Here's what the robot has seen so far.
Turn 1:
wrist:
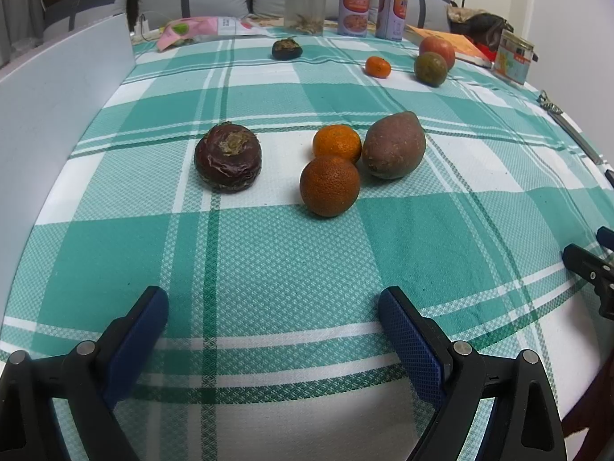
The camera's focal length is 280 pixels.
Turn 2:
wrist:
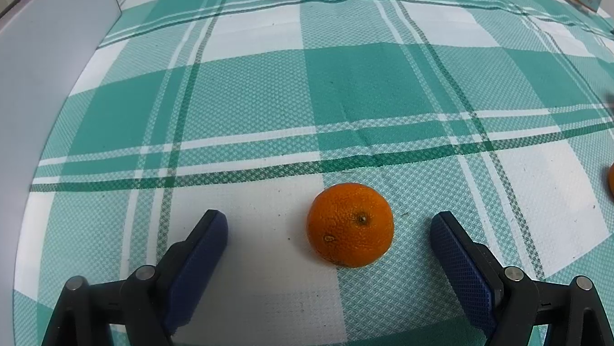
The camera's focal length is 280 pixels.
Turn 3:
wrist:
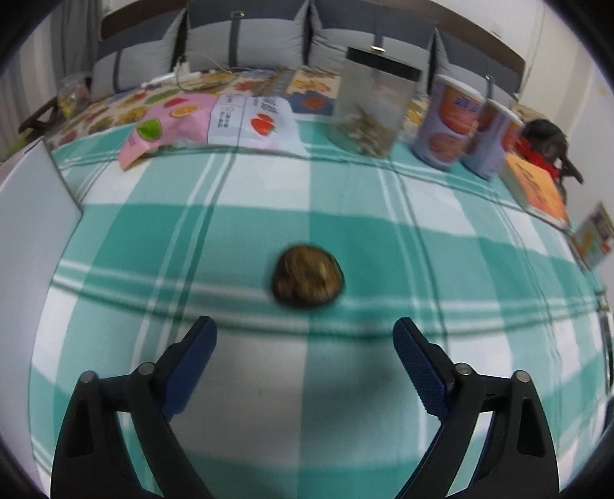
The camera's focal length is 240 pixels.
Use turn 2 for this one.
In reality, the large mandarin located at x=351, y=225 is 3.3 cm wide.
